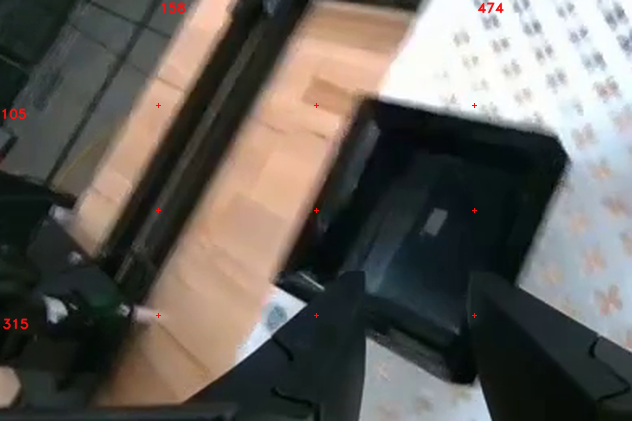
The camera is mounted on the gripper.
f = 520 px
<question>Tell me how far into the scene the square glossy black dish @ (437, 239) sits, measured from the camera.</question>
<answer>The square glossy black dish @ (437, 239) sits about 5.4 in away.</answer>
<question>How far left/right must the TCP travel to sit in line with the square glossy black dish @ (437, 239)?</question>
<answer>Something like 0.2 in right.</answer>
